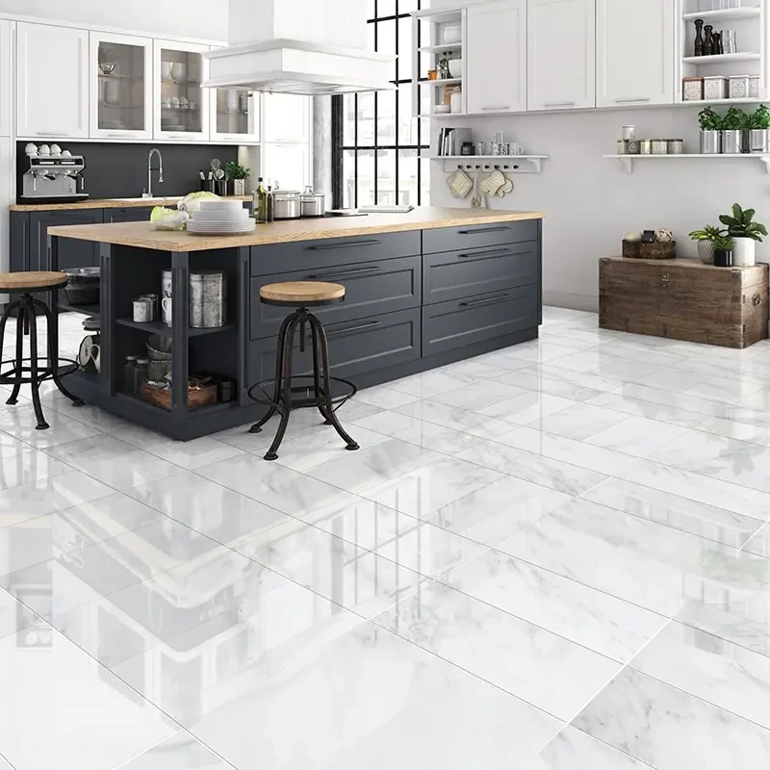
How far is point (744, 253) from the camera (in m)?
5.699
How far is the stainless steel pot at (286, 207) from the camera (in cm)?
481.2
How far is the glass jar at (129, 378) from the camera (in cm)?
410.2
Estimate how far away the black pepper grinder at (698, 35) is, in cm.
580.5
